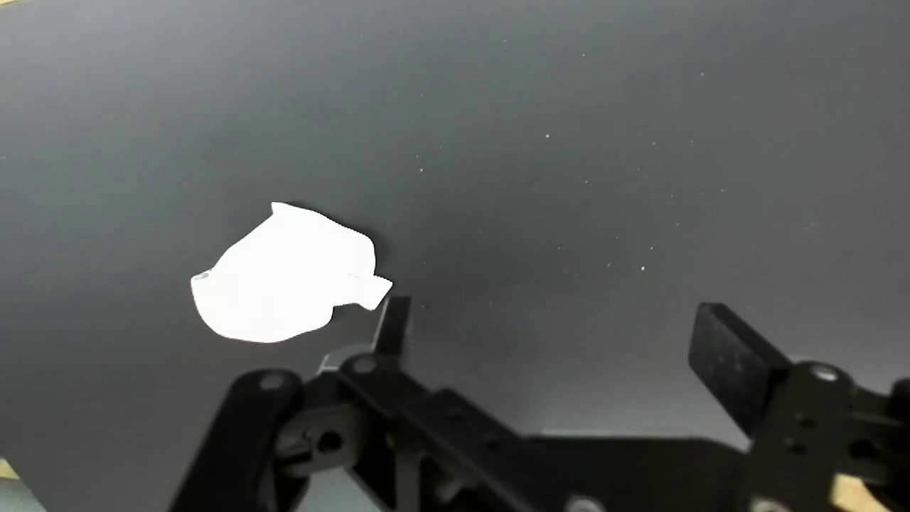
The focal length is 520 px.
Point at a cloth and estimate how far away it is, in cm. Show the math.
Pixel: (284, 274)
Endpoints: (194, 301), (369, 239)
Span in the image = sqrt((369 - 194)^2 + (301 - 239)^2) = 186 px
True span: about 16.5 cm
Distance = focal length * true span / span in the image = 520 * 16.5 / 186 = 46.1 cm
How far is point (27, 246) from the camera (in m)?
0.511
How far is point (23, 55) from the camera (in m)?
0.441
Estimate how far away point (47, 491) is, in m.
0.651
